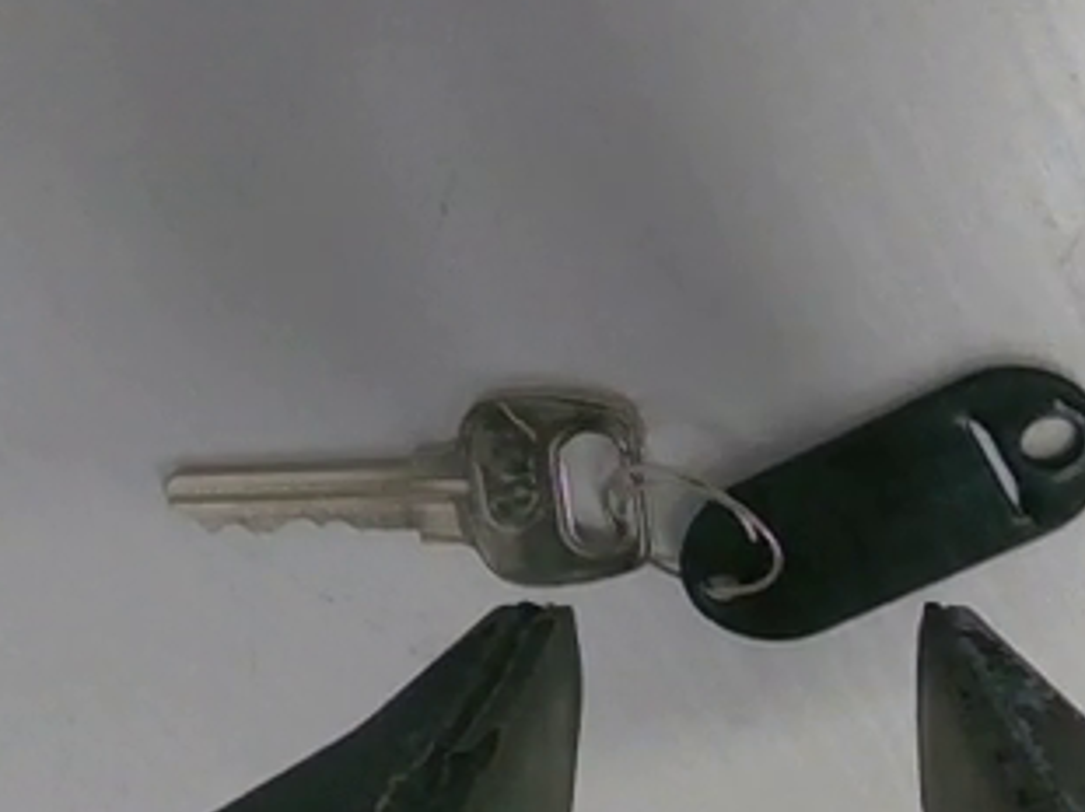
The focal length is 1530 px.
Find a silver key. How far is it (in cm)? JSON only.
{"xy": [484, 495], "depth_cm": 16.8}
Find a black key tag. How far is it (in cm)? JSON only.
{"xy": [960, 477], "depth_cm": 16.3}
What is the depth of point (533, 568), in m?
0.173
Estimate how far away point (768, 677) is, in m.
0.184
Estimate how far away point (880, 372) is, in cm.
15.8
